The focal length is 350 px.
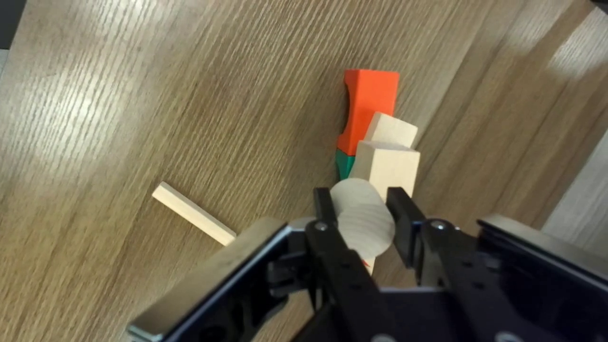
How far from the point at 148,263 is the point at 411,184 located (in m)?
0.212

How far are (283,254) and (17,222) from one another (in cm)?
23.7

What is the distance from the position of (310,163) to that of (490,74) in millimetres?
171

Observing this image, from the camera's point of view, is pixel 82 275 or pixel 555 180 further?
pixel 555 180

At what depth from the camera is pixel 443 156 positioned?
0.308m

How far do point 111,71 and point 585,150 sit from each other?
41.9cm

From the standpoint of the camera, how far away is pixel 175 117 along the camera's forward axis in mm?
253

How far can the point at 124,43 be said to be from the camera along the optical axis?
0.234 metres

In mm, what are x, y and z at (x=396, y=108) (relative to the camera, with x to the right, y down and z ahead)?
(75, -53, 287)

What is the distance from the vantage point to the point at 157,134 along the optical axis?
9.99 inches

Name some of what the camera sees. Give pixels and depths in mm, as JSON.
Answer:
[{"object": "thin bar", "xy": [194, 213], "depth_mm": 260}, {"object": "red arch", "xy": [372, 99], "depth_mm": 248}]

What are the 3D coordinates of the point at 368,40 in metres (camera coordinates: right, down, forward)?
(0.049, -0.101, 0.268)

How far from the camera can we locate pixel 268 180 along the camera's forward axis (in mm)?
280

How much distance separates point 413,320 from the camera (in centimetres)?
8.2

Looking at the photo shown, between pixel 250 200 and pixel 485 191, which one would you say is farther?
pixel 485 191

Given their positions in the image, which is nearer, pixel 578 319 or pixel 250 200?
pixel 578 319

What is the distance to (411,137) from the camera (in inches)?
9.48

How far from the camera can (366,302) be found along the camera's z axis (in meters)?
0.080
